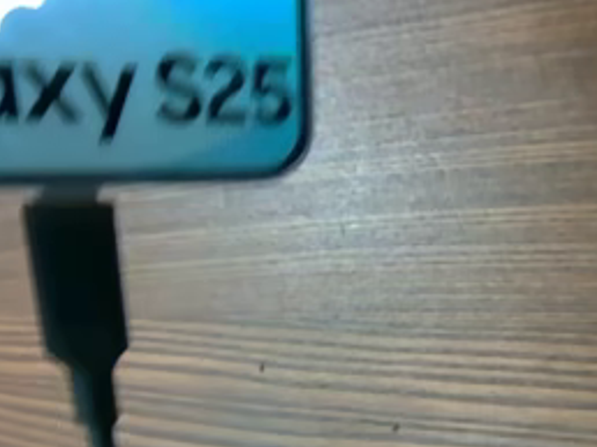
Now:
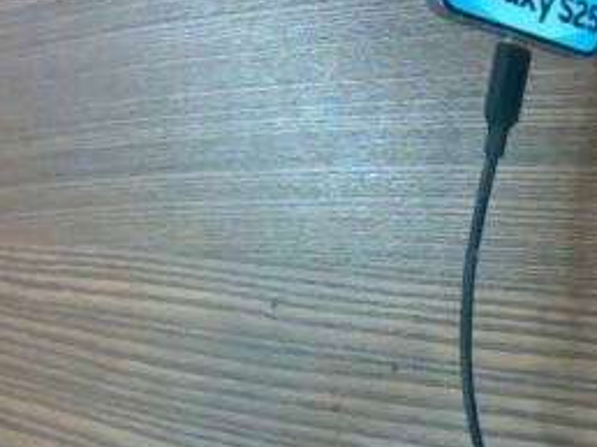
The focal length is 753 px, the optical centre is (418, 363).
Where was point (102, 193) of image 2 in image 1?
hidden
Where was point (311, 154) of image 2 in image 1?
[287, 206]
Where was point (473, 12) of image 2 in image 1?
moved
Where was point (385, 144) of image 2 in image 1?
[365, 192]
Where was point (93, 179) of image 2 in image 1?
hidden
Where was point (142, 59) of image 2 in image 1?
hidden
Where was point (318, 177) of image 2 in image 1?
[297, 230]
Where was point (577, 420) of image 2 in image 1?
out of view
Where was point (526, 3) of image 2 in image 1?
moved
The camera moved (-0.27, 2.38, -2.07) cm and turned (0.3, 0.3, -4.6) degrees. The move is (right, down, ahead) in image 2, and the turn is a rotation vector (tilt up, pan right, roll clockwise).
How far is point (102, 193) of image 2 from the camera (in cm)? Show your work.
In image 1: hidden, so can't triangulate
Estimated depth ~ 36.6 cm
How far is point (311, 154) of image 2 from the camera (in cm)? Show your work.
In image 1: (287, 206)
Lens distortion: small
Corrected for the turn = (287, 206) rotated by (-0.3, -0.3, 4.6) degrees = (296, 200)
Disparity in y = 200 - 154 = 46 px
Pixels from centre = 200 - 363 = -163 px
Depth = (focal length * move down - pixels from centre * move ahead) / disparity = (753 * 2.38 - (-163) * (-2.07)) / 46 = (1792.14 - 337.41) / 46 = 1454.73 / 46 = 31.6 cm
